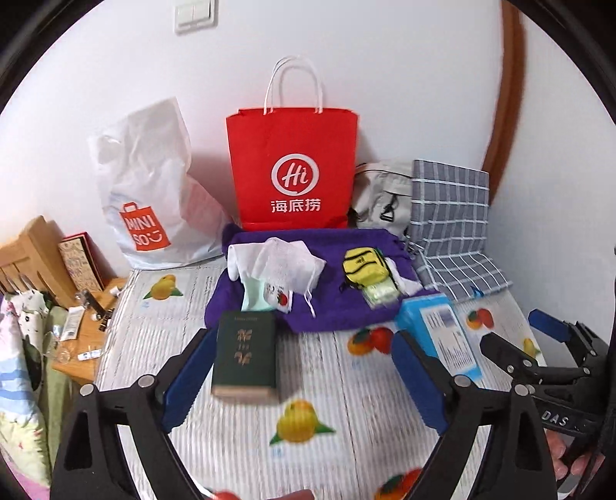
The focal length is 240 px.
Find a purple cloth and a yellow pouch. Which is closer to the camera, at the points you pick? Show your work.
Purple cloth: pixel (332, 311), depth ~ 35.3 cm
Yellow pouch: pixel (364, 266), depth ~ 39.9 cm
Comparison: 35.3 < 39.9
Closer: purple cloth
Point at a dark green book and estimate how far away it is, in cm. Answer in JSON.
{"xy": [245, 363], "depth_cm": 26.2}
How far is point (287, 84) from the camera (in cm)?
38.0
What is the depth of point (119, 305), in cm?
37.2
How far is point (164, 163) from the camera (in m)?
0.29
